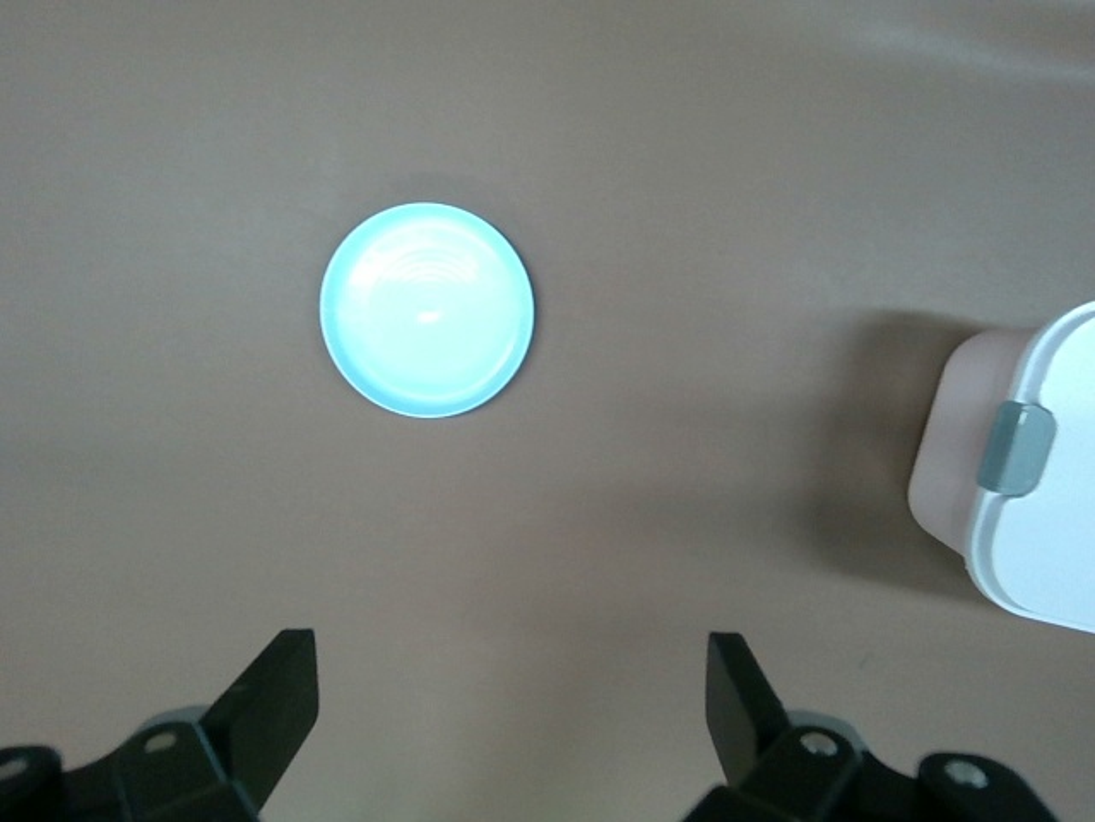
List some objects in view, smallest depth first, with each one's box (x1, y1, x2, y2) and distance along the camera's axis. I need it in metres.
white plastic food container: [909, 303, 1095, 632]; 0.461 m
light blue round lid: [320, 204, 534, 418]; 0.586 m

